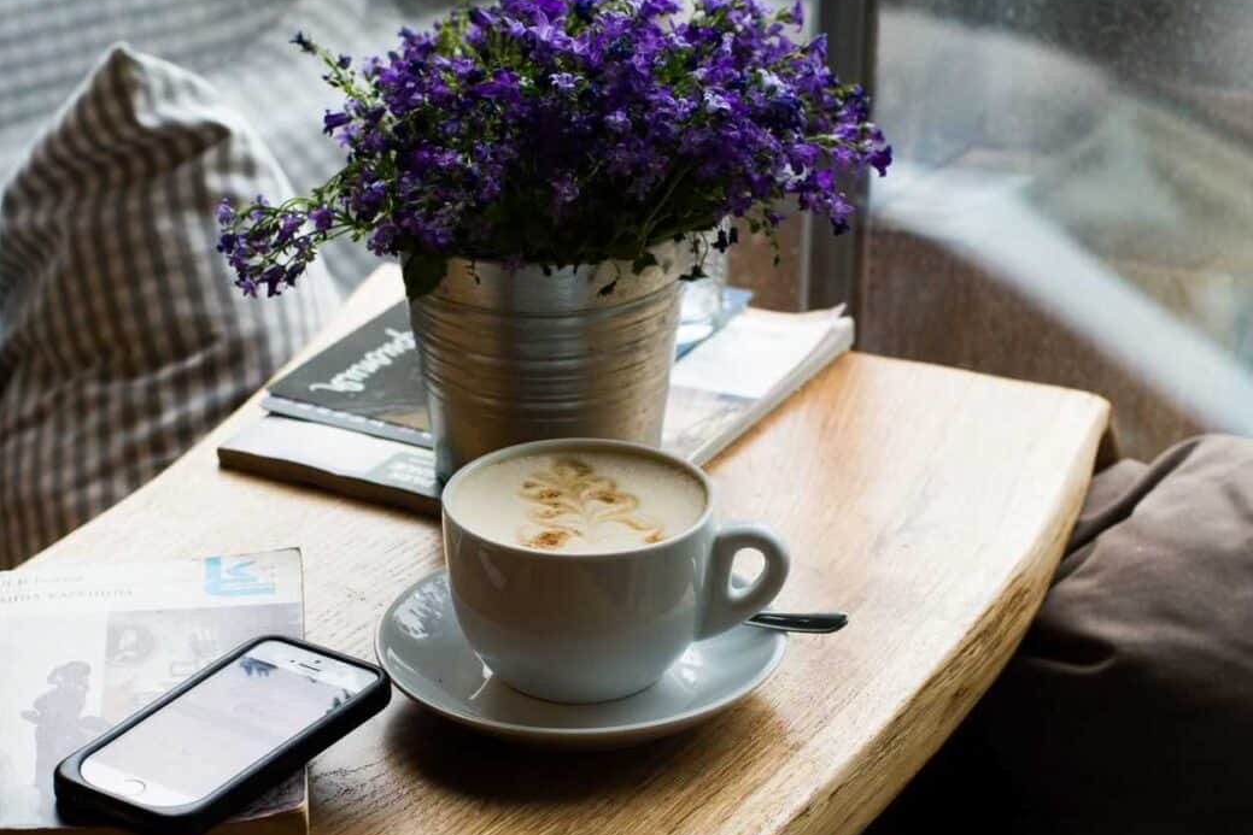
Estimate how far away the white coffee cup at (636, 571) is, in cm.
120.3
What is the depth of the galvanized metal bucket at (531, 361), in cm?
133.7
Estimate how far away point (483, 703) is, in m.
1.24
